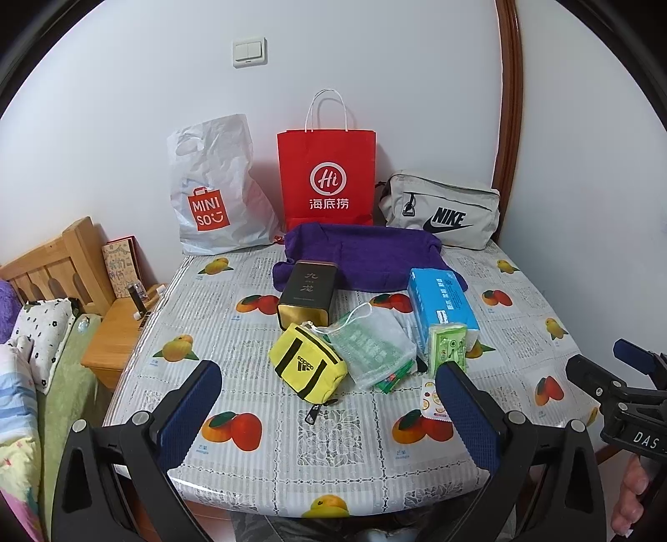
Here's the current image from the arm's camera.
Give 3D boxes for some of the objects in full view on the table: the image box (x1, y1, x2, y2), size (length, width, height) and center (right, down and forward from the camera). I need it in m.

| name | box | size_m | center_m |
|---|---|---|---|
| yellow zipper pouch | [268, 323, 347, 404] | [0.099, 0.059, 0.056] | [-0.034, 0.126, 0.315] |

